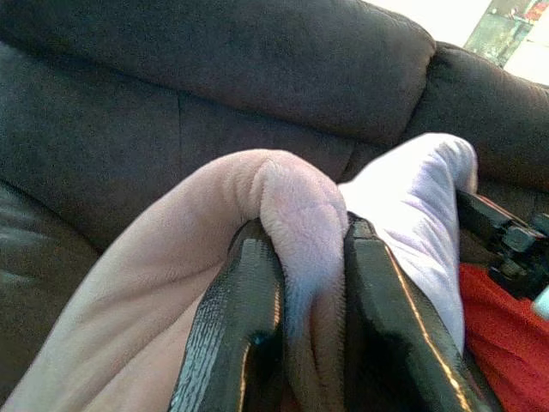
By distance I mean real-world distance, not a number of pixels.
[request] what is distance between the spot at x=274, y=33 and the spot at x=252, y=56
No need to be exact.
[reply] 42 mm
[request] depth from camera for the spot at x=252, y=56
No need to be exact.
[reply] 476 mm
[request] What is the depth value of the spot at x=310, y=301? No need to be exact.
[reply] 66 mm
